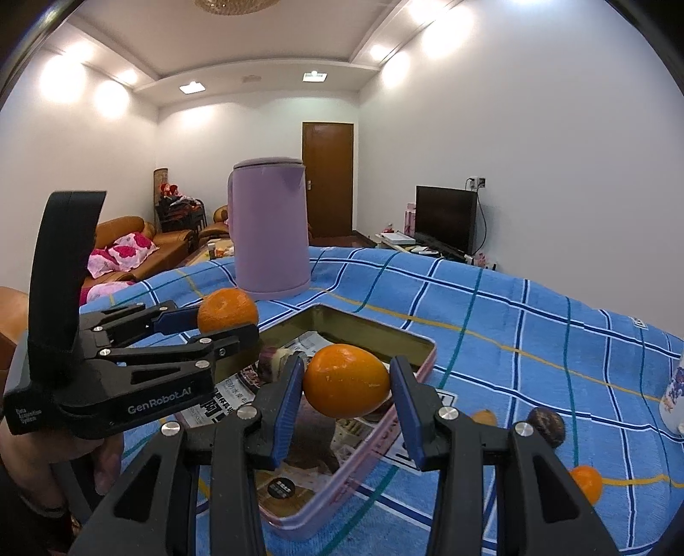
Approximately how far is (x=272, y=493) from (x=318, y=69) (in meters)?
4.315

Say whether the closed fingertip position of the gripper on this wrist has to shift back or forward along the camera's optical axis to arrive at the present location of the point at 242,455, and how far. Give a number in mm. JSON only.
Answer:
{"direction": "back", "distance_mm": 71}

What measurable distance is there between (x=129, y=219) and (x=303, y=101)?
10.675 ft

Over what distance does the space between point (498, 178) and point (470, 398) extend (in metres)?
1.688

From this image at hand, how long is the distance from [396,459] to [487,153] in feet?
6.253

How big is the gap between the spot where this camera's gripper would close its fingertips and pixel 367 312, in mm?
254

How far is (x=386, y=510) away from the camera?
0.406 ft

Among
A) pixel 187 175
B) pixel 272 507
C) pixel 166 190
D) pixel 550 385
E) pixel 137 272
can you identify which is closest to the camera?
pixel 272 507

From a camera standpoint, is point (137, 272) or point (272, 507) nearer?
point (272, 507)

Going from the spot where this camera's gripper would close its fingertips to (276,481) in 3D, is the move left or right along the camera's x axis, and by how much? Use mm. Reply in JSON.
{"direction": "left", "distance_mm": 48}

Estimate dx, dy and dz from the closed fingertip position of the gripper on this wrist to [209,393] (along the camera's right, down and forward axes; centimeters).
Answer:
(-6.6, 1.1, -2.2)

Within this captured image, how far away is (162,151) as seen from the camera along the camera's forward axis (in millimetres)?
3177

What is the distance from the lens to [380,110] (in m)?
2.929

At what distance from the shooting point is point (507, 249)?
1405 mm

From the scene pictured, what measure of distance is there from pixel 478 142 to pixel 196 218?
370.2 cm

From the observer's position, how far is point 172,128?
3.088 metres

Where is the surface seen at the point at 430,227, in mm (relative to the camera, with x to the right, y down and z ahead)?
(707, -550, 2042)

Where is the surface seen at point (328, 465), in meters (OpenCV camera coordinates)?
(-0.011, 0.119, 0.155)

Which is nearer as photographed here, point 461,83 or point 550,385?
point 550,385

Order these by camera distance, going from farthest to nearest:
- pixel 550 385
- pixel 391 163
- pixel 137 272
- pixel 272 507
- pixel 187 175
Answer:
1. pixel 187 175
2. pixel 391 163
3. pixel 137 272
4. pixel 550 385
5. pixel 272 507

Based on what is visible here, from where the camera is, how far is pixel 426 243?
2124mm

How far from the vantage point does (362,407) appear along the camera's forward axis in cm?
10.7

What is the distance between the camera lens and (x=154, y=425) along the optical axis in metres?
0.161

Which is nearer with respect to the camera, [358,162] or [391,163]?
[391,163]

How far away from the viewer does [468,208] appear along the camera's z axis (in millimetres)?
1554

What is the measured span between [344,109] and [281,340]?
471.4 centimetres

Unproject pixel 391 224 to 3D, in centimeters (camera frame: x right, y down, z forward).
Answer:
(56.6, -84.4, 307.6)
